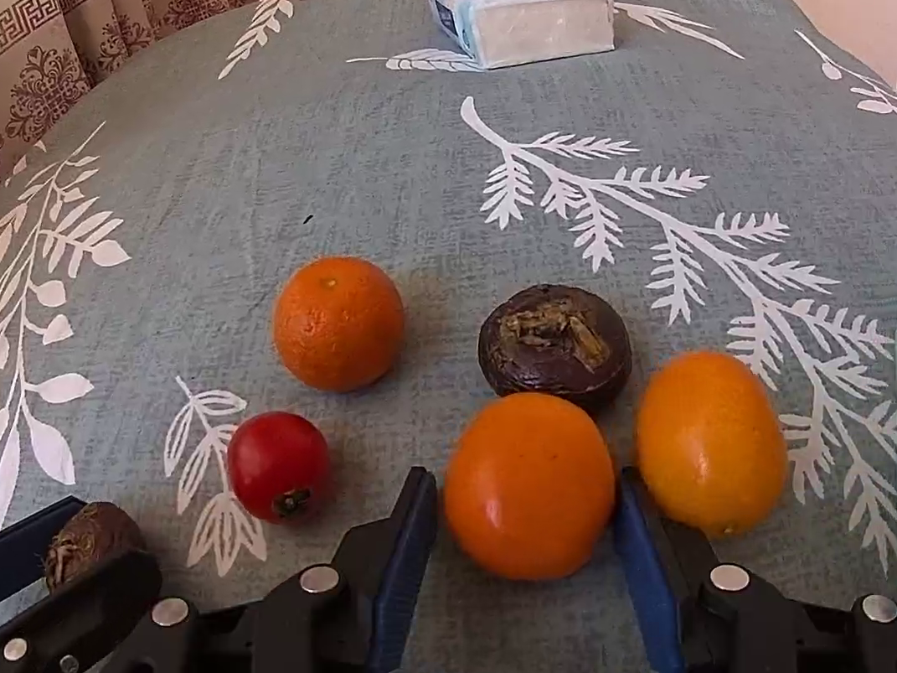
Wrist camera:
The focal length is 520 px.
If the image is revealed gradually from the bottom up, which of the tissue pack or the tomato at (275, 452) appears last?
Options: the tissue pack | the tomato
the tissue pack
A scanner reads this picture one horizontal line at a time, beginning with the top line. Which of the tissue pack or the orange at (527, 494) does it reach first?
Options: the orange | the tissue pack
the tissue pack
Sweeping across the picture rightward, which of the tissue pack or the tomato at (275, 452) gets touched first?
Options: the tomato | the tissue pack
the tomato
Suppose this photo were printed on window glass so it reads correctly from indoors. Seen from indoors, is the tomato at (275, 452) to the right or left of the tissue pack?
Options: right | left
left
